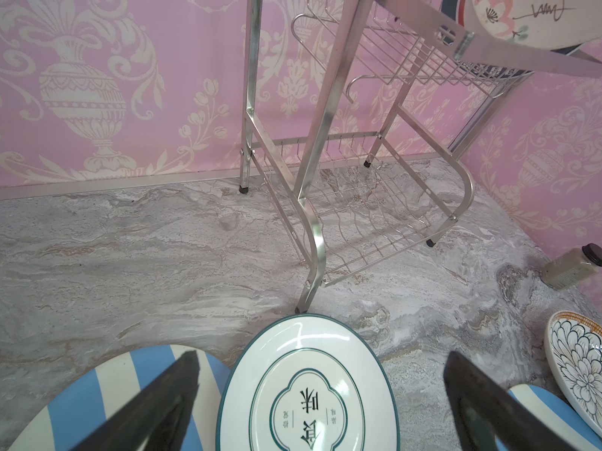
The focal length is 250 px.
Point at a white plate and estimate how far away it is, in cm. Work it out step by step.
Position in the image: (307, 397)
Endpoints: (227, 382), (388, 382)
Span in pixels = 388 - 227 = 161 px
Actual span: about 19.3 cm
Distance from the camera = focal length * actual span / span in pixels = 250 * 19.3 / 161 = 30.0 cm
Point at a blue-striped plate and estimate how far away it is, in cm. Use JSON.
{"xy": [107, 387], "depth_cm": 24.9}
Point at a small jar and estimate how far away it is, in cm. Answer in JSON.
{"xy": [578, 264], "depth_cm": 50.0}
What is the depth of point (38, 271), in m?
0.295
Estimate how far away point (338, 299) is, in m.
0.389
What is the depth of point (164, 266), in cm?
34.1
